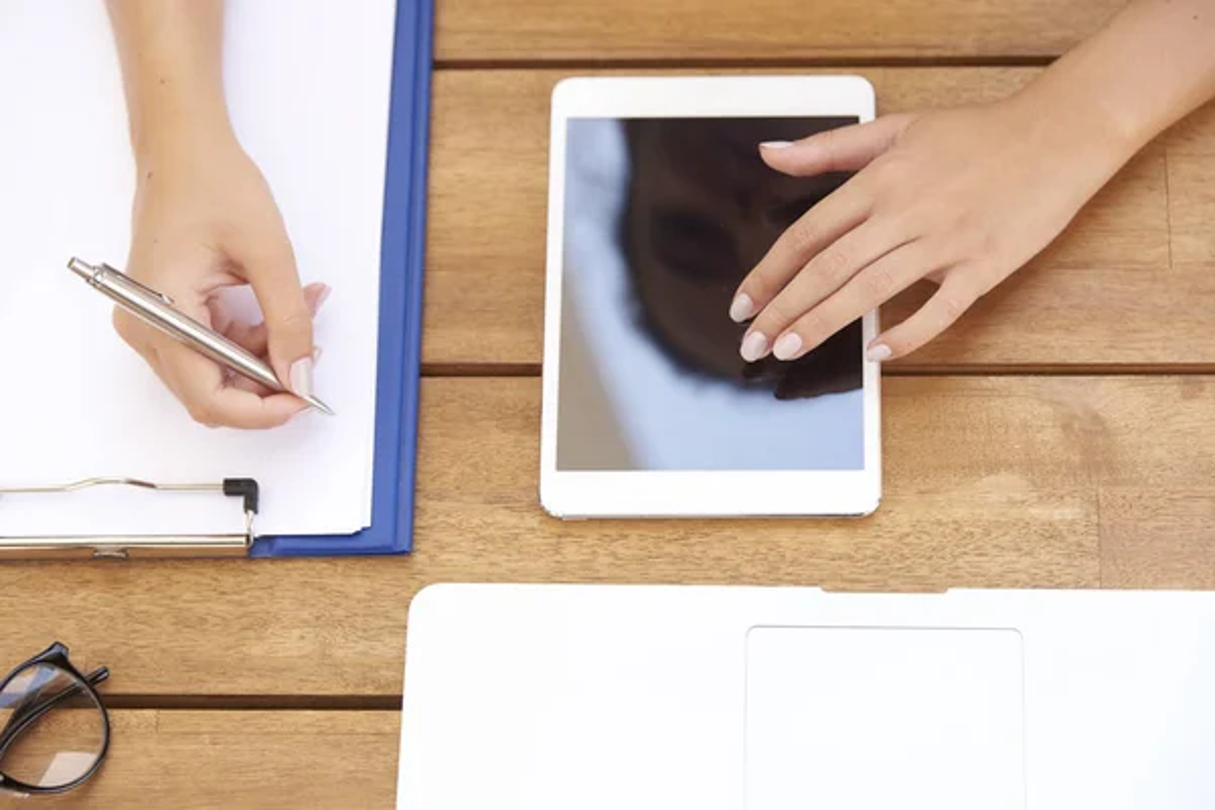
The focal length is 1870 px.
From where this photo was taken, how far away is the silver pen at (181, 325)? A rough figure will do. Estimated at 78 cm.
From where this photo was taken, how far away is the white tablet? A rough figure will do. Estimated at 83 cm.
From where this photo was taken, how far away is point (337, 359)? A rough figure will do. Estimated at 84 cm.
From where this photo was taken, how far away is point (503, 96)? A rough figure will do. Estimated at 87 cm.
